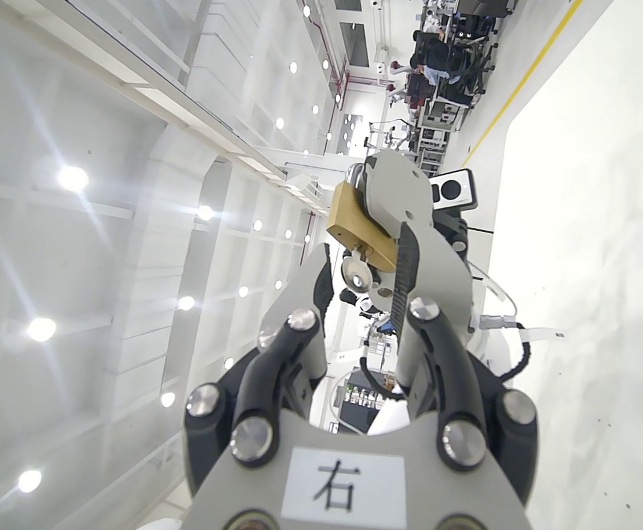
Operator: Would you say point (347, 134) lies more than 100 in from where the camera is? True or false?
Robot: True
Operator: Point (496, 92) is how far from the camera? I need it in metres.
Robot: 2.914 m
